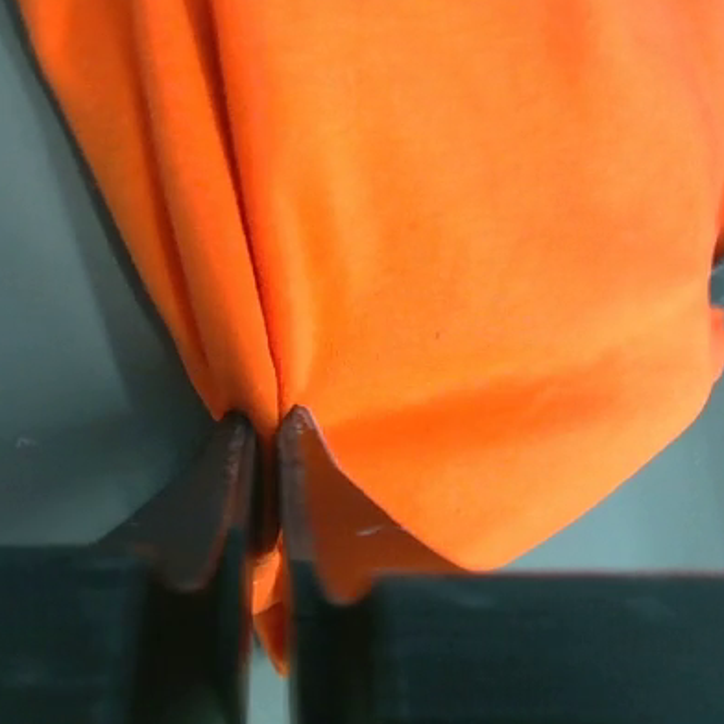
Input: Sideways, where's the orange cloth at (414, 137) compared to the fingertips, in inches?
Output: Maybe 1.3 inches to the right.
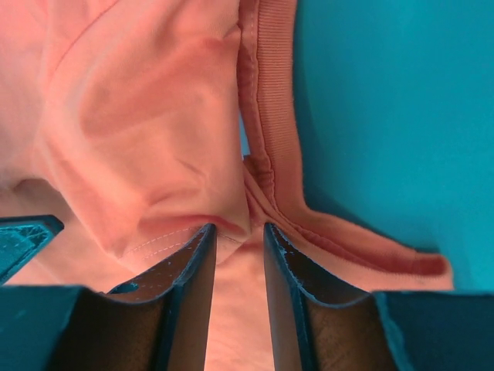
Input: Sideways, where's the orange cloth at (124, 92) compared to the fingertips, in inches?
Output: Maybe 1.9 inches to the left.
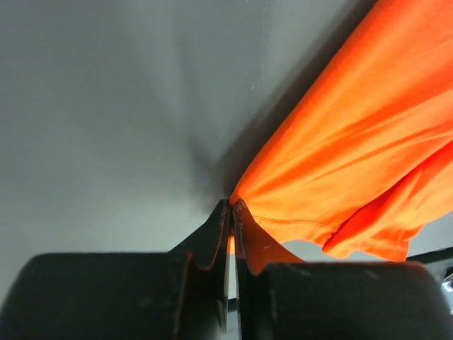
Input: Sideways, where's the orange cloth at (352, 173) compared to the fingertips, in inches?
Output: Maybe 2.8 inches to the right.
